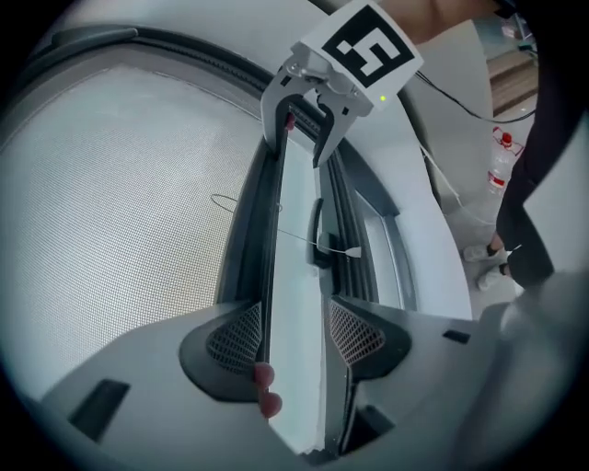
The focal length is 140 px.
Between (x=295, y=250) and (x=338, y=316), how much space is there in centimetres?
17.1

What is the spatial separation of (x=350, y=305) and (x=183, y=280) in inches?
6.50

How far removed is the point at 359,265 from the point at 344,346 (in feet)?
0.57

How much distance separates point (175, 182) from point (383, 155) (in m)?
0.70

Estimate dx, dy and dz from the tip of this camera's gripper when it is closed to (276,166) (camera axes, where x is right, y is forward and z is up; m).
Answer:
(-0.028, 0.029, 0.125)

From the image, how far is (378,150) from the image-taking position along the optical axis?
48.0 cm

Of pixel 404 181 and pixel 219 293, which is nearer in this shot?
pixel 219 293

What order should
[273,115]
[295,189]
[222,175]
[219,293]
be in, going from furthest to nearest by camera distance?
[295,189] > [222,175] > [273,115] > [219,293]

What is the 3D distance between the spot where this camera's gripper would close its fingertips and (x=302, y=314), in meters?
0.12

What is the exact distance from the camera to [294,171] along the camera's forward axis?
342 millimetres

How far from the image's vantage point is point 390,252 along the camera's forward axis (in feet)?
2.49

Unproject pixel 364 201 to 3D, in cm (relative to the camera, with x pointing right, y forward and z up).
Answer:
(40.0, 73.8, 18.3)

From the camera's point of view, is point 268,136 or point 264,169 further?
point 268,136

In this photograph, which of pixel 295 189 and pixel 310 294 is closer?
pixel 310 294

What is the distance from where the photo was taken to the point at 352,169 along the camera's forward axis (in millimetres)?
550

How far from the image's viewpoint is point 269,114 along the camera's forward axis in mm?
133

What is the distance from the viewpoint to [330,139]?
155 millimetres

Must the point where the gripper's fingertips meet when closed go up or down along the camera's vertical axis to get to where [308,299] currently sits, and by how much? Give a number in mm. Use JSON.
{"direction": "down", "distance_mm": 59}

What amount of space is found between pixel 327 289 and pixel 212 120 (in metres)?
0.41

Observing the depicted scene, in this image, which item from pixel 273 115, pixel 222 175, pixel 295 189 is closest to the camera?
pixel 273 115

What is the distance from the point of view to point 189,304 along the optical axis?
0.393ft

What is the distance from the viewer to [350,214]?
275mm

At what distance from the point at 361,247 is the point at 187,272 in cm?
26.2

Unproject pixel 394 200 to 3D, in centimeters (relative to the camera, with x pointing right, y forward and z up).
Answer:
(60.1, 72.7, 20.5)

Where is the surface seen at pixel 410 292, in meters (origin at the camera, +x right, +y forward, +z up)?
(0.628, 0.591, -0.323)

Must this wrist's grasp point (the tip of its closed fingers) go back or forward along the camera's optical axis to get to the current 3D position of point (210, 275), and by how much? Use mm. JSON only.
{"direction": "forward", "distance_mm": 37}

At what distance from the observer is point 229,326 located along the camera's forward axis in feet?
0.17
